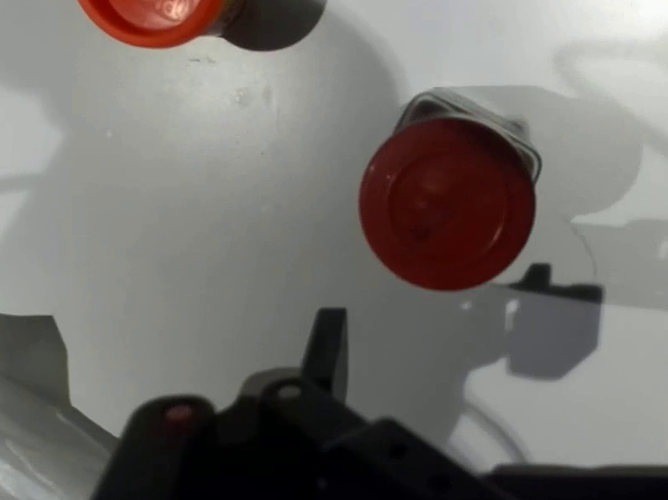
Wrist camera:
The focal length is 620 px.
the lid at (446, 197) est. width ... 0.04 m
